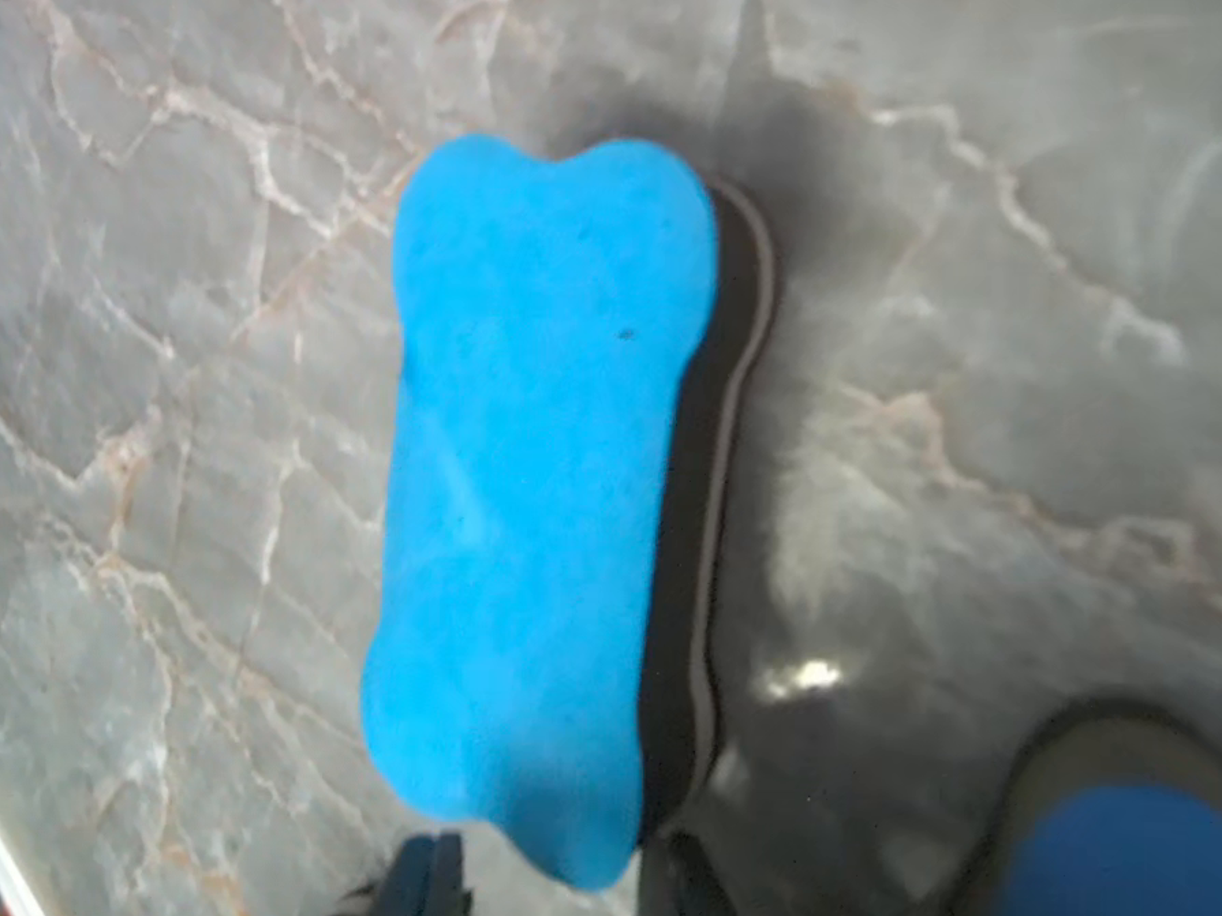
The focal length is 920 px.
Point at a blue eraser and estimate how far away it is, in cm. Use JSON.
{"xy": [582, 279], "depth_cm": 8.9}
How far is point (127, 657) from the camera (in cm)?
16.6
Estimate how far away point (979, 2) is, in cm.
8.8
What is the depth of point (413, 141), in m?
0.125
